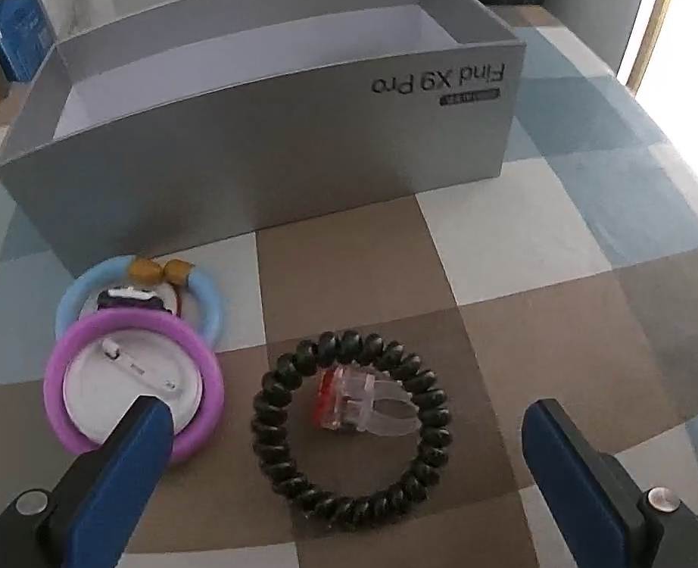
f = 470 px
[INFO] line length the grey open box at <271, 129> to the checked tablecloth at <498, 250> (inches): 3.5
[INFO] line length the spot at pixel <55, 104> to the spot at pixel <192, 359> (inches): 5.2
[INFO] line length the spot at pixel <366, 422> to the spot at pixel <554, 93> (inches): 7.7
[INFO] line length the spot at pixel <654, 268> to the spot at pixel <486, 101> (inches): 3.6
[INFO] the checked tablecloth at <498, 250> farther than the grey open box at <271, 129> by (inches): 1.0
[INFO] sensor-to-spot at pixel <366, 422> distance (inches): 4.7
